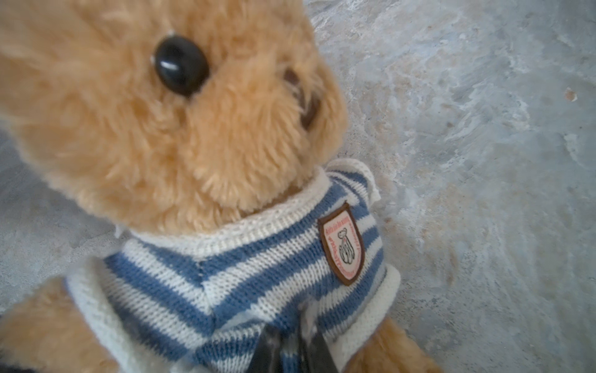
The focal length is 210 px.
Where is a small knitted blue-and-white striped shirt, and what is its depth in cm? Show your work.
Location: (178, 299)
Endpoints: (107, 348), (382, 248)
Span in the image = √((382 - 107)² + (348 - 248)²) = 293 px
Actual span ≈ 12.8 cm
Depth = focal length × actual span / span in the image = 210 × 12.8 / 293 = 9.2 cm
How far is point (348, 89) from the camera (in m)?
0.205
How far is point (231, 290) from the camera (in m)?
0.084
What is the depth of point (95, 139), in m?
0.068
